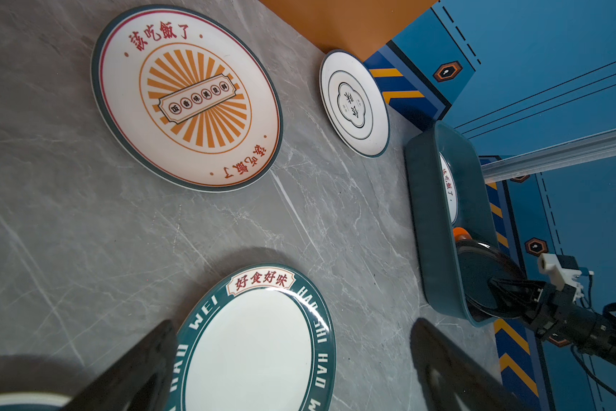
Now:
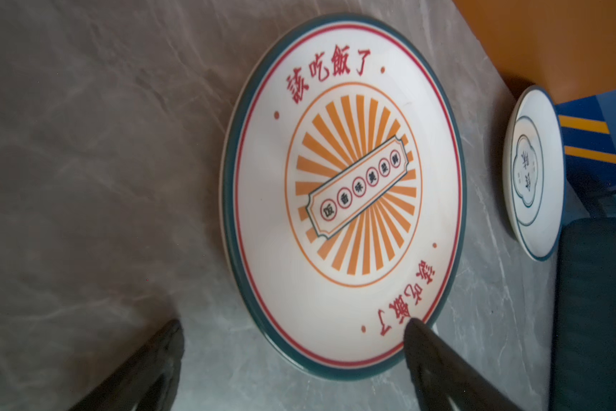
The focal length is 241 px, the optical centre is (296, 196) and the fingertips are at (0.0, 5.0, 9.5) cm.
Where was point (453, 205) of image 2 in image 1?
[273, 114]
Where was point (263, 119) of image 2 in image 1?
[116, 55]
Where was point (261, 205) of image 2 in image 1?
[124, 99]
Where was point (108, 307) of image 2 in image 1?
[37, 143]
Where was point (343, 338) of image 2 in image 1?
[196, 175]
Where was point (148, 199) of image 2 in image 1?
[54, 94]
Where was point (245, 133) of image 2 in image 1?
[103, 59]
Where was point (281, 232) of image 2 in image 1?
[142, 116]
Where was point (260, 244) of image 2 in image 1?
[127, 119]
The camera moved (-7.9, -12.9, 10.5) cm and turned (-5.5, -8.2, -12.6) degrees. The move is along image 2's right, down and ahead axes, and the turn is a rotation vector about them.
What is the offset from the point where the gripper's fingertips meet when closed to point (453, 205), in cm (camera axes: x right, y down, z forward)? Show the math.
Same point in image 1: (273, 114)
Lens distortion: small
With the camera's turn undone = (273, 114) rotated by (5.5, 8.2, 12.6) degrees = (329, 88)
Parallax in x = 329 - 453 = -124 px
Pixels from centre = 329 - 296 = 33 px
Depth = (focal length · move right - pixels from centre · move ahead) / parallax = (241 · (-7.9) - 33 · 10.5) / (-124) = (-1903.9 - 346.5) / (-124) = -2250.4 / (-124) = 18.1 cm
Right of the camera = (x - centre x) · depth / focal length = (453 - 296) · 18.1 / 241 = 11.8 cm
Down from the camera = (y - centre y) · depth / focal length = (205 - 196) · 18.1 / 241 = 0.7 cm
Offset = (right, down, depth) - fingertips = (11.8, 0.7, 18.1) - (0.0, 5.0, 9.5) = (11.8, -4.3, 8.6) cm
Between the fingers? no
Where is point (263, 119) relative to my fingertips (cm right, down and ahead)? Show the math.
Same point in image 1: (116, 55)
Lens distortion: small, but non-square pixels can throw off triangulation
Depth by eye ≈ 10.7 cm
Right of the camera ≈ -1.4 cm
Down from the camera ≈ -3.2 cm
Offset = (right, down, depth) - fingertips = (-1.4, -3.2, 10.7) - (0.0, 5.0, 9.5) = (-1.4, -8.2, 1.2) cm
Between the fingers? no
